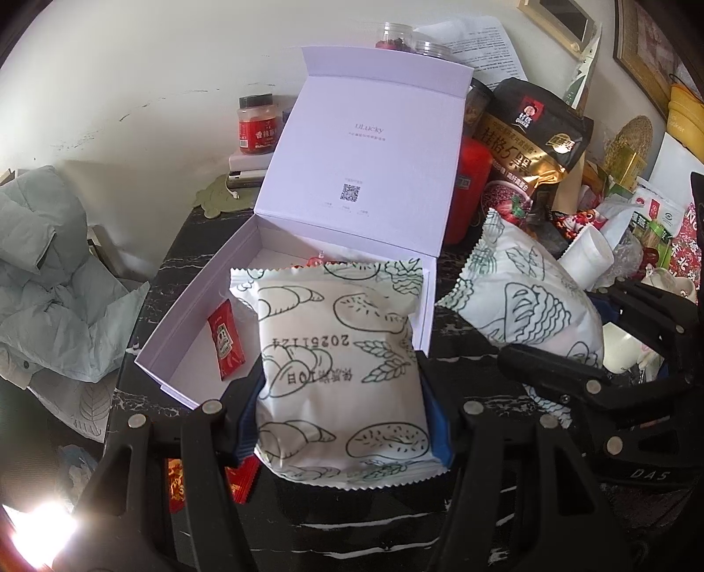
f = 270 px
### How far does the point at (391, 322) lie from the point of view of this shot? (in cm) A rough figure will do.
9 cm from the camera.

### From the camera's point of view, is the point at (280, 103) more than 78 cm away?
no

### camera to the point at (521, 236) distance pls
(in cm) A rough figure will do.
Looks like 11 cm.

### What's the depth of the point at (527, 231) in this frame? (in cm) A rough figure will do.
36 cm, roughly.

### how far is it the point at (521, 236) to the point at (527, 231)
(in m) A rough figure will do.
Around 0.33 m.

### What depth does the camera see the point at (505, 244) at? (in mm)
About 109 mm from the camera.

